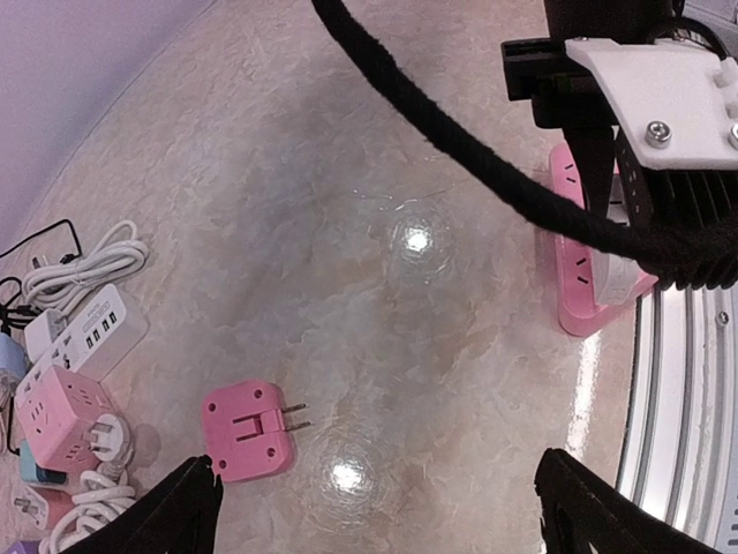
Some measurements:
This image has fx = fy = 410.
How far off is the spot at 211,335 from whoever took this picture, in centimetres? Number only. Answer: 29.7
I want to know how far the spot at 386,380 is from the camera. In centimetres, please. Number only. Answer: 26.0
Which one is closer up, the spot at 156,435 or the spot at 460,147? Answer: spot at 460,147
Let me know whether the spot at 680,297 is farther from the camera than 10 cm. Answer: Yes.
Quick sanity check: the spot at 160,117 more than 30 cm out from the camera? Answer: Yes.
